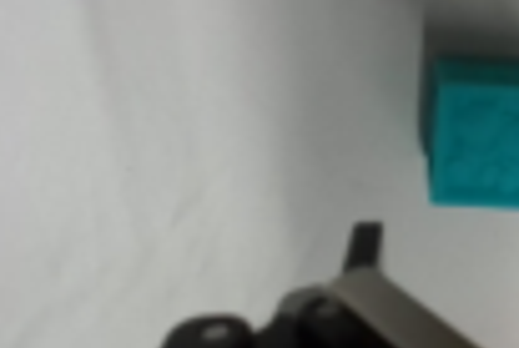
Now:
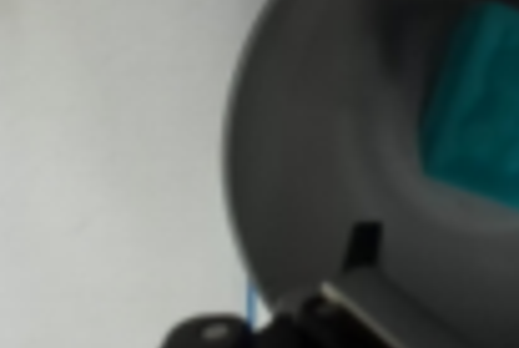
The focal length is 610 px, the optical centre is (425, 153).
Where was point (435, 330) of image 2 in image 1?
on the gripper
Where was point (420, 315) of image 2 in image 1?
on the gripper
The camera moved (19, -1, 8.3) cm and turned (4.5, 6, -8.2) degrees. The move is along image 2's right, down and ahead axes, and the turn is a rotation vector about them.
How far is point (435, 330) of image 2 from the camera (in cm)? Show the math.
Same point in image 1: it moves with the camera, so can't triangulate
Depth by eye ~ 9.3 cm
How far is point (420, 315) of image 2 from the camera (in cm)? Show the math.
Same point in image 1: it moves with the camera, so can't triangulate
Depth by eye ~ 9.6 cm
